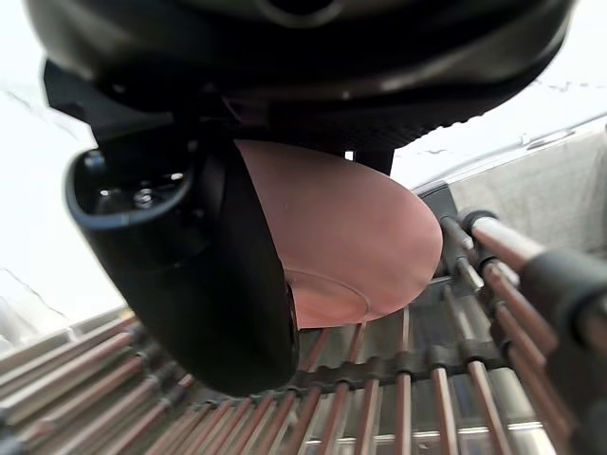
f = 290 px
**Question:** distance camera the spot at pixel [102, 196]
Measure in centimeters.
**Answer:** ~5.1 centimeters.

**Question:** How much distance separates the camera from the spot at pixel [314, 243], in centimeters?
**Answer:** ~9.9 centimeters.

**Question:** Work out how much farther the spot at pixel [552, 176] lies from the camera than the spot at pixel [506, 67] does. Measure in centimeters.
**Answer:** ~14.7 centimeters.

**Question:** Calculate the distance from the spot at pixel [314, 243] to the spot at pixel [552, 176]. Measure in centimeters.
**Answer:** ~19.8 centimeters.

**Question:** From the camera's point of view, is the spot at pixel [132, 199] more than 9 centimeters away? Reply YES or NO.
**Answer:** NO.

